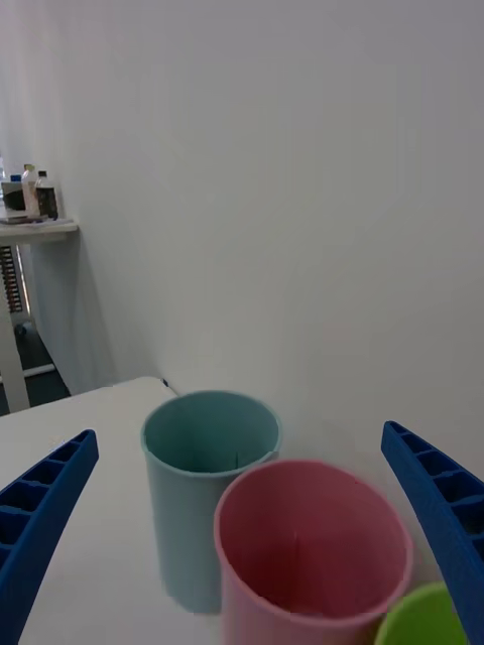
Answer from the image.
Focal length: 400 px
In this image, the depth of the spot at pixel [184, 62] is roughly 657mm.
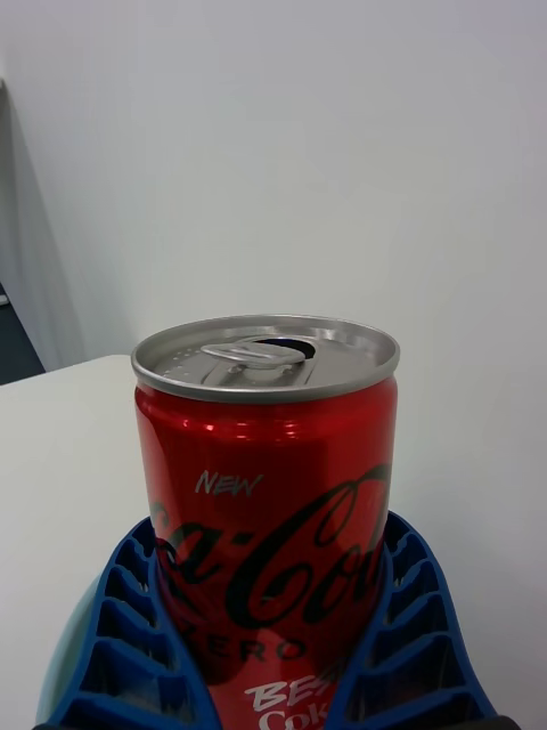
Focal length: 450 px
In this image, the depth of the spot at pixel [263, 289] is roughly 389mm.
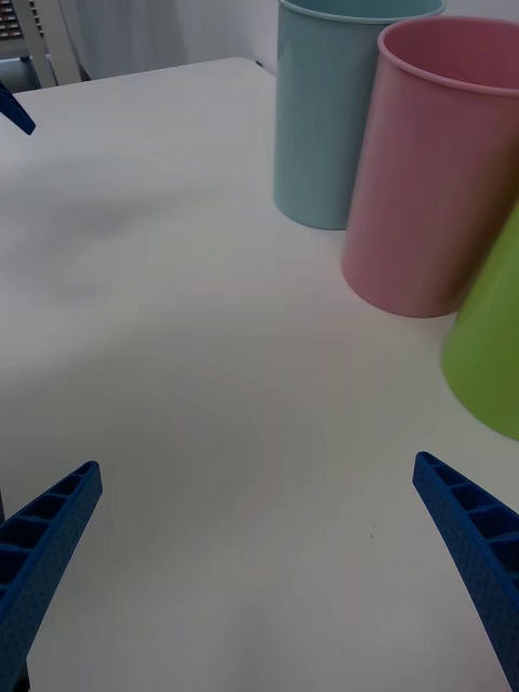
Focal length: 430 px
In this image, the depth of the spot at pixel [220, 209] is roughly 556mm.
